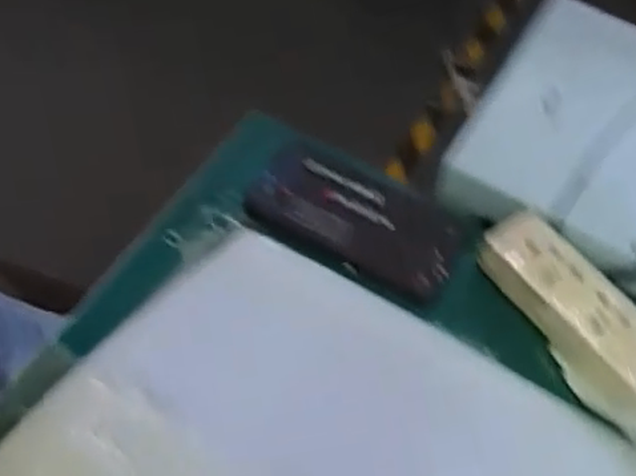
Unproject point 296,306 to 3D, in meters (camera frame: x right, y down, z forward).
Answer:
(-0.014, 0.045, 0.491)

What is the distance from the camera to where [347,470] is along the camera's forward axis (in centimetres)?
44.8

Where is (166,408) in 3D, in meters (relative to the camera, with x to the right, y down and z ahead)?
(-0.091, 0.104, 0.462)

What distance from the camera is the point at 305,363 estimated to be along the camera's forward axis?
1.540 ft

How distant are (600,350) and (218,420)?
24.8cm

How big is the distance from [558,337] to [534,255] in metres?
0.059

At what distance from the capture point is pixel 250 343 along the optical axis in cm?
47.6

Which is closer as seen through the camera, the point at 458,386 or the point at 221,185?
the point at 458,386

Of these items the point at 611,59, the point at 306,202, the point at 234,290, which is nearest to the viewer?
the point at 234,290

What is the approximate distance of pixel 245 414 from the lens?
1.513 feet

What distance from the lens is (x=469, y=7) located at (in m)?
2.205

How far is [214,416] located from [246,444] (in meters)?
0.026

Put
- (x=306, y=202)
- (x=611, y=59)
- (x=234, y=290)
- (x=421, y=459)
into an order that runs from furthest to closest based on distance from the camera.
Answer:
(x=611, y=59) > (x=306, y=202) > (x=234, y=290) > (x=421, y=459)

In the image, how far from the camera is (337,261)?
1.758 feet

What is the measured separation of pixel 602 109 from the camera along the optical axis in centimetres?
61.3

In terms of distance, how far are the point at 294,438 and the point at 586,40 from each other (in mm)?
430

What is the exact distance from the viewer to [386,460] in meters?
0.448

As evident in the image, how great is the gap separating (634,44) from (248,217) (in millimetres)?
367

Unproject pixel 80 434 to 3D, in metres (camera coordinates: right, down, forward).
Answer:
(-0.139, 0.115, 0.451)

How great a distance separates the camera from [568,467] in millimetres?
444

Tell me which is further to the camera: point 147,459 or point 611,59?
point 611,59

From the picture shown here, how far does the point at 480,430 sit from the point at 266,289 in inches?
6.47

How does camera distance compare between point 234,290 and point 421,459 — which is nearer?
point 421,459
